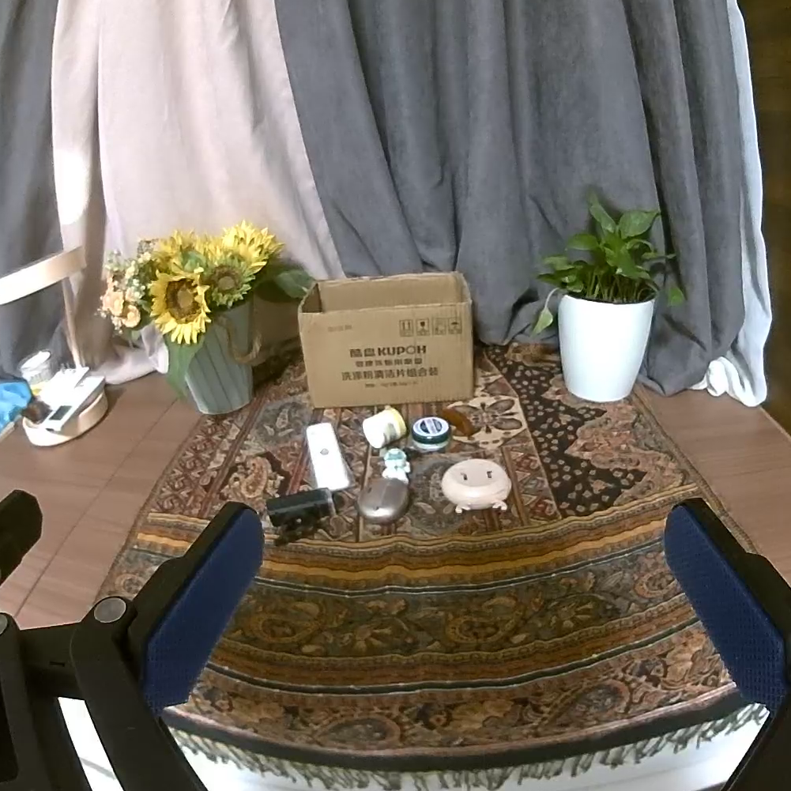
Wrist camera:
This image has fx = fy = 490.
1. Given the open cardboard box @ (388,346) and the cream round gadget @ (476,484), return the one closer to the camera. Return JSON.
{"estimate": "cream round gadget"}
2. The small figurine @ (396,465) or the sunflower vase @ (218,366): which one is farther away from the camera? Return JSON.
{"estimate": "sunflower vase"}
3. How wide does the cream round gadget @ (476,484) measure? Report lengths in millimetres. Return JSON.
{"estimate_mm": 69}
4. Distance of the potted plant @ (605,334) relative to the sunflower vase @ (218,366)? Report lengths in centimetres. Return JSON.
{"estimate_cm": 52.6}
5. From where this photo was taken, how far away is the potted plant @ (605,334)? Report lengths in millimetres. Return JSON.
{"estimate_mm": 611}
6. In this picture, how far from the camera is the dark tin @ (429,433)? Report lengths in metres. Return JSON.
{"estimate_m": 0.581}
